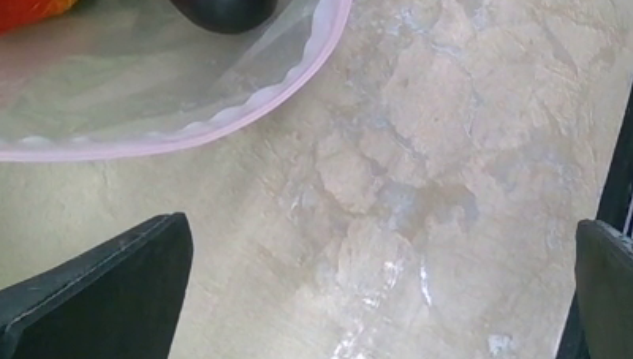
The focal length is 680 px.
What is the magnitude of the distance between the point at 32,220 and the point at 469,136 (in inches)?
8.02

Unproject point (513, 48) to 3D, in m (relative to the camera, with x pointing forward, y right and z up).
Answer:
(0.344, 0.103, 0.069)

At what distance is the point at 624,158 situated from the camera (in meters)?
0.311

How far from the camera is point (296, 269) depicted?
12.07 inches

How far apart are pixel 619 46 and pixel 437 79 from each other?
10.0 centimetres

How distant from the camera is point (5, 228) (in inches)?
12.91

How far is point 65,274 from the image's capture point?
0.115 meters

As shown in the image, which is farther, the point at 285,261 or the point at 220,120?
the point at 285,261

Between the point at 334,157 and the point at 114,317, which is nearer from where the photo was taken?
the point at 114,317

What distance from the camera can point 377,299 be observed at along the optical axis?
11.71 inches

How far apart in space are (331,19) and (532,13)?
0.577 feet

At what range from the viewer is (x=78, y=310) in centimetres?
10.5

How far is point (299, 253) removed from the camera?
0.309 metres

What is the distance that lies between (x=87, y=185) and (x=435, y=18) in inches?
7.53

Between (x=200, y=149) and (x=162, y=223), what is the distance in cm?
19.5

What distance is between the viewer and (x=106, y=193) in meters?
0.331

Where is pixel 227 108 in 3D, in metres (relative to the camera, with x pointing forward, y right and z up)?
(0.225, -0.028, 0.023)

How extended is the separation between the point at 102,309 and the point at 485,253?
0.217 meters

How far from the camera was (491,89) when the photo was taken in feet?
1.100

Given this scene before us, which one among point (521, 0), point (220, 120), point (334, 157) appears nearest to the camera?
point (220, 120)

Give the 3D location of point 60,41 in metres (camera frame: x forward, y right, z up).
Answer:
(0.369, -0.131, 0.072)

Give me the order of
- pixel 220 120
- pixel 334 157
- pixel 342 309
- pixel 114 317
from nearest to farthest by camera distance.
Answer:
pixel 114 317 < pixel 220 120 < pixel 342 309 < pixel 334 157

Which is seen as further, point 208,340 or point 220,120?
point 208,340
